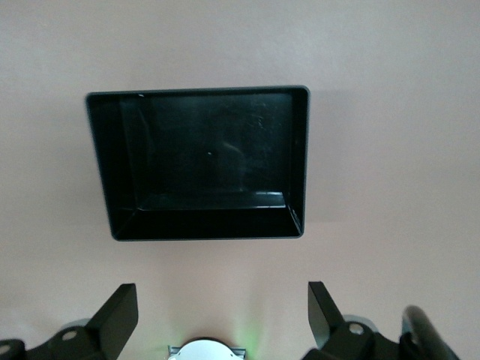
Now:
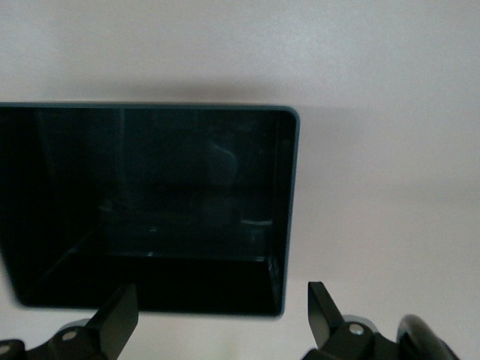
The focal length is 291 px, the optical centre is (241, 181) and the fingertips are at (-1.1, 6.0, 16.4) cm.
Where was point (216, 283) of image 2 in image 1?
[251, 221]
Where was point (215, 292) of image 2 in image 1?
[252, 225]
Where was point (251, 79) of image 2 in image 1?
[272, 71]
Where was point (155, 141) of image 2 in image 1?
[204, 119]
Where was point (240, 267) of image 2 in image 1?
[267, 211]
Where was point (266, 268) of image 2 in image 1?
[287, 211]
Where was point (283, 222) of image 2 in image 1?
[300, 172]
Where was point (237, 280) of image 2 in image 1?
[266, 218]
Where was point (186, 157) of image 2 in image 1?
[227, 130]
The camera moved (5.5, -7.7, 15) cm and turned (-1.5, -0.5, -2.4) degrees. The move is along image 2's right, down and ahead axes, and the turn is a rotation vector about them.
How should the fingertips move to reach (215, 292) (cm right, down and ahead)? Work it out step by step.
In image 1: (252, 225)
Lens distortion: small
Without the rotation = (252, 225) rotated by (1.5, 0.5, 2.4) degrees = (253, 218)
Shift in y = 218 − 292 = -74 px
Pixels from centre = 218 − 181 = 37 px
Depth = (focal length × move down − pixels from centre × move ahead) / shift = (291 × (-7.7) − 37 × 15) / (-74) = (-2240.7 − 555) / (-74) = -2795.7 / (-74) = 37.8 cm
Right of the camera = (x − centre x) × depth / focal length = (215 − 241) × 37.8 / 291 = -3.4 cm
Down from the camera = (y − centre y) × depth / focal length = (292 − 181) × 37.8 / 291 = 14.4 cm
Offset = (right, down, depth) − fingertips = (-3.4, 14.4, 37.8) − (-1.1, 6.0, 16.4) = (-2.3, 8.4, 21.4) cm
Between the fingers? no
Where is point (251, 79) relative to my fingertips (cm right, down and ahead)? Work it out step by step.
In image 1: (272, 71)
Lens distortion: small
Without the rotation = (272, 71) rotated by (1.5, 0.5, 2.4) degrees = (280, 64)
Shift in x = 280 − 251 = 29 px
Pixels from centre = 280 − 241 = 39 px
Depth = (focal length × move right − pixels from centre × move ahead) / shift = (291 × 5.5 − 39 × 15) / 29 = (1600.5 − 585) / 29 = 1015.5 / 29 = 35.0 cm
Right of the camera = (x − centre x) × depth / focal length = (251 − 241) × 35.0 / 291 = 1.2 cm
Down from the camera = (y − centre y) × depth / focal length = (79 − 181) × 35.0 / 291 = -12.3 cm
Offset = (right, down, depth) − fingertips = (1.2, -12.3, 35.0) − (-1.1, 6.0, 16.4) = (2.3, -18.3, 18.6) cm
Between the fingers? no
